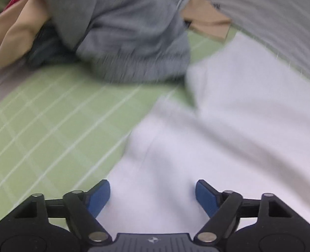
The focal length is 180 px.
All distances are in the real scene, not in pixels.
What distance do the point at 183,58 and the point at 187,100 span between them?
2.68 inches

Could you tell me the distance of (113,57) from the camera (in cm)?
22.4

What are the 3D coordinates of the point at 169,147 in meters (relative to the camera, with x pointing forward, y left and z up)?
(0.196, -0.016, -0.023)

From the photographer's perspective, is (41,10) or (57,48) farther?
(57,48)

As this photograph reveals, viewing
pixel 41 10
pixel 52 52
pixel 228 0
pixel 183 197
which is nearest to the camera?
pixel 183 197

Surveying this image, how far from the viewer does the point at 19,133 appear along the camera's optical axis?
19.3cm

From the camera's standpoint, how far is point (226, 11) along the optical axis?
422 mm

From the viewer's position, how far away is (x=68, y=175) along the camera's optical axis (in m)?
0.17

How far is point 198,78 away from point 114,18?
0.472 feet

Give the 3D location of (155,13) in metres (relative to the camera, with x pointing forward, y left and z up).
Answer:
(0.241, -0.001, 0.170)

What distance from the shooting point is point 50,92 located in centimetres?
23.4

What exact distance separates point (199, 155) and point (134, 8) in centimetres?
21.7

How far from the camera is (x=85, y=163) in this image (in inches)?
7.04

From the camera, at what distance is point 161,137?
203 millimetres

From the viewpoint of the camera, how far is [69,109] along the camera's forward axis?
21.8cm

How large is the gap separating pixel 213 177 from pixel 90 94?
184 millimetres

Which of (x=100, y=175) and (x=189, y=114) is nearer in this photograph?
(x=100, y=175)
